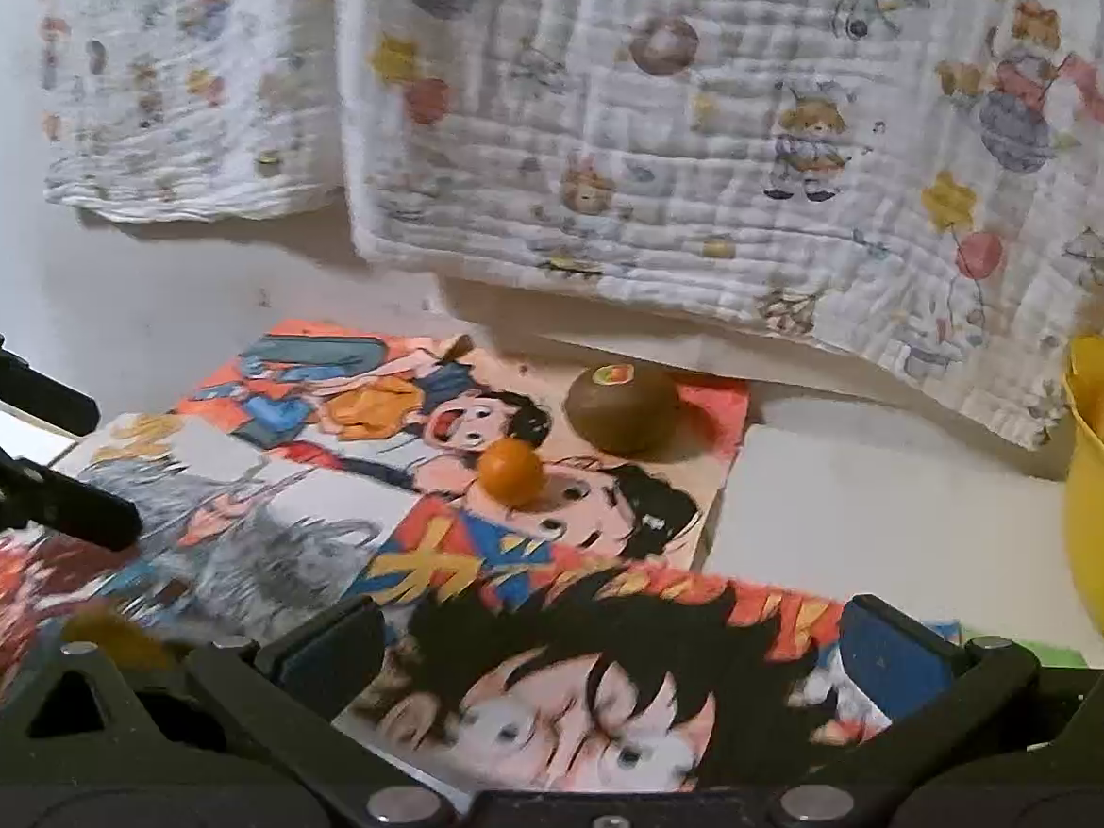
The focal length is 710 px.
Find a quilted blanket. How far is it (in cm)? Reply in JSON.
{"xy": [827, 64], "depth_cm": 30.1}
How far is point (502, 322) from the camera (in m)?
0.44
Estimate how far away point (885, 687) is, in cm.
11.0
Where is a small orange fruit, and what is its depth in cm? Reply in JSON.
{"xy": [511, 477], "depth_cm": 34.8}
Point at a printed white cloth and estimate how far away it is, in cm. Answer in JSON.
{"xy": [187, 73], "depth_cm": 45.0}
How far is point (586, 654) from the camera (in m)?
0.27
